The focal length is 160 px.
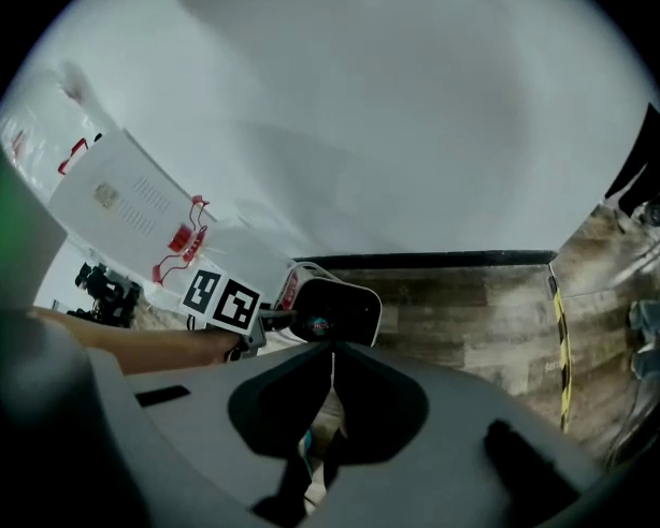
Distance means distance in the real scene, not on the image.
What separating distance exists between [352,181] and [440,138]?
18.5 cm

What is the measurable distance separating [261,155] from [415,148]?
11.60 inches

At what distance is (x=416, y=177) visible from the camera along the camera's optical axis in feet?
0.904

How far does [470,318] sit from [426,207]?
0.397 metres

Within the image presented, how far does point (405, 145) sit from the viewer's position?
0.741 ft

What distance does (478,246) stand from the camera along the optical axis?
38.7 centimetres

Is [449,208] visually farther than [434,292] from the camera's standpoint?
No

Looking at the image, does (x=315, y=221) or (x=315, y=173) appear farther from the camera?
(x=315, y=221)

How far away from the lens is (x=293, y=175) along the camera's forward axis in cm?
32.2

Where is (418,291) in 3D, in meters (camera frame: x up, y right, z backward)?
(-0.097, 0.310, -0.523)

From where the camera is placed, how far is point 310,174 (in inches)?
12.45

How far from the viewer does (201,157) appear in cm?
28.3

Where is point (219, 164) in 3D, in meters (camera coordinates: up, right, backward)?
(0.234, -0.260, -0.305)

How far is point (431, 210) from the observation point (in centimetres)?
33.5

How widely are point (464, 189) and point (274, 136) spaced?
393 millimetres

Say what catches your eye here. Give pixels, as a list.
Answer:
- container (334, 310)

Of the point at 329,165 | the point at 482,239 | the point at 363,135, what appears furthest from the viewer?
the point at 482,239

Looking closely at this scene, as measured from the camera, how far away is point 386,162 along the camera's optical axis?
0.864 feet
